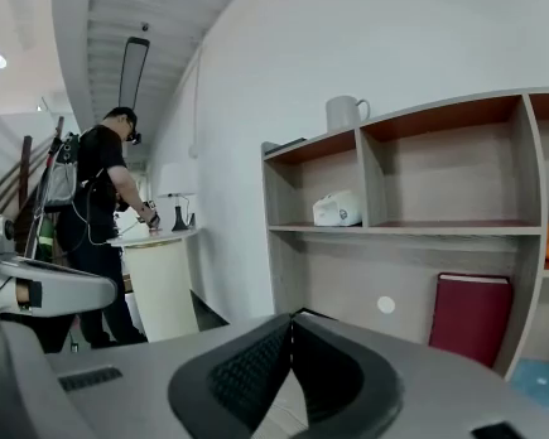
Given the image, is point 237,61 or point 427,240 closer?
point 427,240

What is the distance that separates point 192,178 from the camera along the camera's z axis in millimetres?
1481

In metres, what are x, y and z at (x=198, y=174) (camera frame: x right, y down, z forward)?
(-0.562, -0.329, 1.369)

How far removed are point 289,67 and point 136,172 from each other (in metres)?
4.306

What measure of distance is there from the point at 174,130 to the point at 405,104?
88.37 inches

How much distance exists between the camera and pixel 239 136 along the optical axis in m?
0.914

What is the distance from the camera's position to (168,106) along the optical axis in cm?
230.7

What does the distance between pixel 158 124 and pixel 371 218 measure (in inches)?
148.25

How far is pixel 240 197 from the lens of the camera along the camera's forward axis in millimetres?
938

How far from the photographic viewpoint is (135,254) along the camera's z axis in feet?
2.542

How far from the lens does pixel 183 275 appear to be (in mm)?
921

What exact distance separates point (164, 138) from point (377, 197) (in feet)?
9.455

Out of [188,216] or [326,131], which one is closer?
[326,131]

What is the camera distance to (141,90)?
2064 mm

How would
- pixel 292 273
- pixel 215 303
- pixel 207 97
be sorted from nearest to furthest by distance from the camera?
pixel 292 273 → pixel 207 97 → pixel 215 303

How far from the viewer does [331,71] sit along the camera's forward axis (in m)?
0.499

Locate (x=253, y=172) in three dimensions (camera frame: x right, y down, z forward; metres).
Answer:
(-0.098, -0.211, 0.844)

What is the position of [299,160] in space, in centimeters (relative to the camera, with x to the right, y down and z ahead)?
(7.9, -18.9, 59.4)

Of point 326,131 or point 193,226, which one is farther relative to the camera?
point 193,226

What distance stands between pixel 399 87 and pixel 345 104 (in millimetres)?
157

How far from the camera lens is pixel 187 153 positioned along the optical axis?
61.90 inches

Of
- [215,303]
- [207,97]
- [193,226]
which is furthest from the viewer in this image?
[193,226]

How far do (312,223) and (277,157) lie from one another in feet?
0.723
